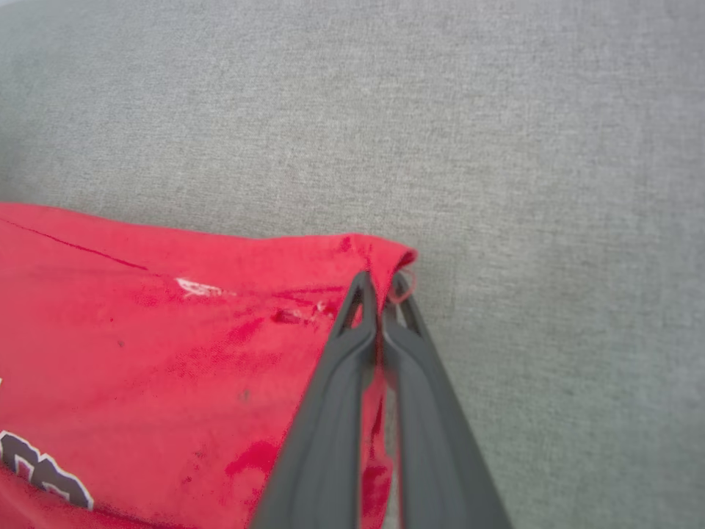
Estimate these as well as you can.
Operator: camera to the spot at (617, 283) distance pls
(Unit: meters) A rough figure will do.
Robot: 0.13 m.
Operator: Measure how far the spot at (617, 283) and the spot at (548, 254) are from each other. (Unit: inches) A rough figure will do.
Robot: Somewhere around 1 in.
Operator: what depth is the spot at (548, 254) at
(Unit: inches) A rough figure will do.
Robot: Approximately 5 in.
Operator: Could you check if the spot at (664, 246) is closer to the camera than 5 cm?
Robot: No.
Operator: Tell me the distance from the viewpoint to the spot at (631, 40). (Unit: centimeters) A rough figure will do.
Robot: I'd estimate 15 cm.
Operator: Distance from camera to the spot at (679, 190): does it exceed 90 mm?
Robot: Yes.
